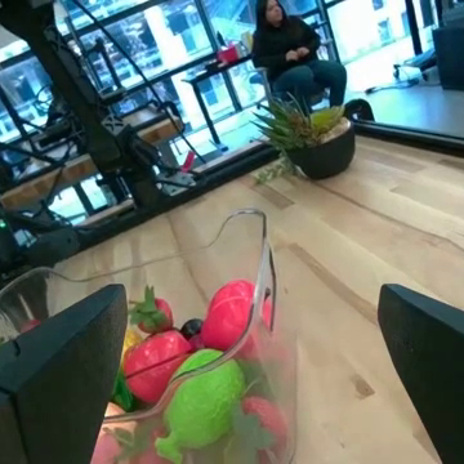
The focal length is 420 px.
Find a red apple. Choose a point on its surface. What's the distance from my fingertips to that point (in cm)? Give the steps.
Where the fingertips would meet: at (265, 303), depth ≈ 10.9 cm
Red apple: at (156, 356), depth ≈ 30.1 cm
Ahead = object depth − fingertip depth = 30.1 − 10.9 = 19.2 cm
Right of the fingertips ≈ -5.9 cm
Down from the fingertips ≈ 7.1 cm
Total distance = √(ahead² + right² + down²) = √(19.2² + (-5.9)² + 7.1²) = 21.3 cm
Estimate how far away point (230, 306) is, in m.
0.318
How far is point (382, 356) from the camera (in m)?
0.291
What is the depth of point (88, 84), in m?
0.636
